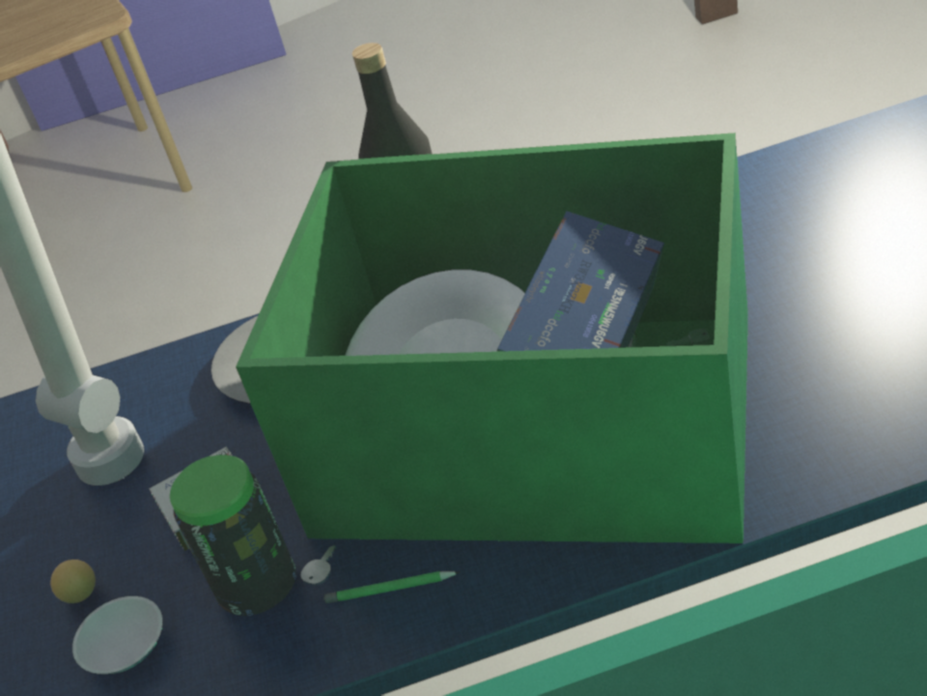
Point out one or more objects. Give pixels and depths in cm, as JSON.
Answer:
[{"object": "jar", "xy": [233, 535], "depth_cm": 107.8}, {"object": "ball", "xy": [72, 581], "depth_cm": 117.8}]

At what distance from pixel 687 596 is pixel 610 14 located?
6.216 feet

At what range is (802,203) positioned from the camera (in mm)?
1439

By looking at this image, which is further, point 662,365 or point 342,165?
point 342,165

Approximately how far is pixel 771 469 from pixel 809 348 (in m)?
0.165

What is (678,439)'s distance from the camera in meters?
1.032

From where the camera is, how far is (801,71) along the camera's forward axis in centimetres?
297.9

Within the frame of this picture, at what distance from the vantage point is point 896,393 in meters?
1.197

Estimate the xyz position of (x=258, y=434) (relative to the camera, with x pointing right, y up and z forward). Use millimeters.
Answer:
(-212, -89, 1330)

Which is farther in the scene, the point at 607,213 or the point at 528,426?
the point at 607,213

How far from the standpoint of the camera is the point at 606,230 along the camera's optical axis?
1174 mm

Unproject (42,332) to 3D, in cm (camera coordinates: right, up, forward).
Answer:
(-39.7, 1.5, 121.2)

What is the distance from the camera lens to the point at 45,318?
1205mm

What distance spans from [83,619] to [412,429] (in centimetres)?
37.3

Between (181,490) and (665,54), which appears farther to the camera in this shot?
(665,54)

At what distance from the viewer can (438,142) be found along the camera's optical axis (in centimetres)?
305.7

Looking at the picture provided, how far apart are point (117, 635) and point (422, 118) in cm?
217.1

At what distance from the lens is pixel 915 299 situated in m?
1.288
